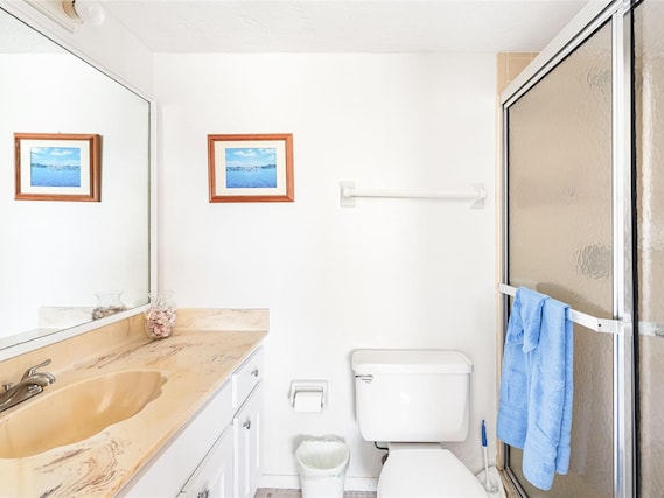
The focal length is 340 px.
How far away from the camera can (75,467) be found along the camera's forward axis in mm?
715

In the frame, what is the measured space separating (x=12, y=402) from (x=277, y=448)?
1145 millimetres

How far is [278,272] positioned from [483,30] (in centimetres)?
149

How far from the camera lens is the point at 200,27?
156cm

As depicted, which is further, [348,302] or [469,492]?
[348,302]

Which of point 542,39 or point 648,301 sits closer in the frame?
point 648,301

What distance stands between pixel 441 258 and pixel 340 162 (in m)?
0.71

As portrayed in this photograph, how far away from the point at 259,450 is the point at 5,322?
3.77 feet

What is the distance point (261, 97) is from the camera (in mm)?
1757

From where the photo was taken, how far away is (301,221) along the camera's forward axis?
69.2 inches

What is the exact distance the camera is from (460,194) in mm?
1664

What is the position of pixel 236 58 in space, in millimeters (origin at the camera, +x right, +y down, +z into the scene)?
(-482, -967, 1761)

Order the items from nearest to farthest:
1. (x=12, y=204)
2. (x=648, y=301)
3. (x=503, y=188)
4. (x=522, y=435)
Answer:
(x=648, y=301), (x=12, y=204), (x=522, y=435), (x=503, y=188)

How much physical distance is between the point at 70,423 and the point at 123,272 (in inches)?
25.5

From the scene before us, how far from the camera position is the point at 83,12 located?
1.22 metres

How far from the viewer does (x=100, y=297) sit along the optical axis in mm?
1451

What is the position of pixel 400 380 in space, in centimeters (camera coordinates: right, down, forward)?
(32, 60, 155)

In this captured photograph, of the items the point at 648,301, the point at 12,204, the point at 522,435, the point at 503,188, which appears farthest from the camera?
the point at 503,188

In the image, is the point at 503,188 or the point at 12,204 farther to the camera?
the point at 503,188

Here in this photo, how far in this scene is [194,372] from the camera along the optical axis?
48.2 inches

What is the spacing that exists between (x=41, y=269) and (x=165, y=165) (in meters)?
0.81

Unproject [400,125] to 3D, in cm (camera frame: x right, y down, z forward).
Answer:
(35, -62, 172)

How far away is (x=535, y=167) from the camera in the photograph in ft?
4.73
